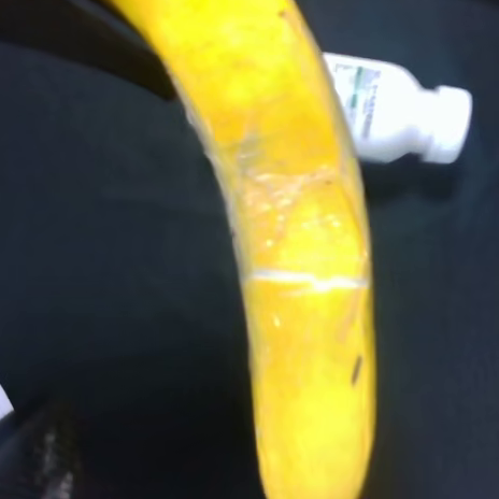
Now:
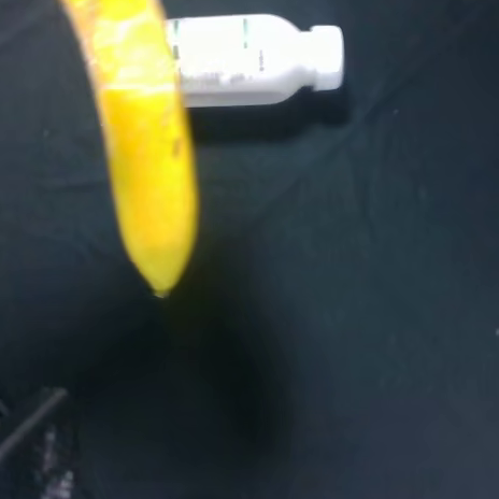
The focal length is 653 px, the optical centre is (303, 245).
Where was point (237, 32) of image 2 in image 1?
[346, 82]
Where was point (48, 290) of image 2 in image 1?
[84, 314]
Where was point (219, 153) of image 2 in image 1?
hidden
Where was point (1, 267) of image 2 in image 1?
[39, 277]
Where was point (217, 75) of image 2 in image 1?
hidden
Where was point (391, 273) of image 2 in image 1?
[458, 381]
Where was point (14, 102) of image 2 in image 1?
[84, 91]
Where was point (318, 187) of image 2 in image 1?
[400, 263]
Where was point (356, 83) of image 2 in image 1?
[475, 147]
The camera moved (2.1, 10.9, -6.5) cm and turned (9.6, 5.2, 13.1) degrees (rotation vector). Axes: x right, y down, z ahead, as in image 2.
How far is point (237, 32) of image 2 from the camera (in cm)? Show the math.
Match in image 1: (346, 82)
Lens distortion: small
With the camera's turn undone = (346, 82) rotated by (-9.6, -5.2, -13.1) degrees = (262, 195)
Shift in y = 195 - 32 = 163 px
Pixels from centre = 195 - 245 = -50 px
Depth = (focal length * move down - pixels from centre * move ahead) / shift = (653 * 10.9 - (-50) * (-6.5)) / 163 = (7117.7 - 325) / 163 = 6792.7 / 163 = 41.7 cm
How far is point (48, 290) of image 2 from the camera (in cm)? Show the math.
Match in image 1: (84, 314)
Lens distortion: small
With the camera's turn undone = (84, 314) rotated by (-9.6, -5.2, -13.1) degrees = (42, 491)
Shift in y = 491 - 290 = 201 px
Pixels from centre = 491 - 245 = 246 px
Depth = (focal length * move down - pixels from centre * move ahead) / shift = (653 * 10.9 - 246 * (-6.5)) / 201 = (7117.7 - (-1599)) / 201 = 8716.7 / 201 = 43.4 cm
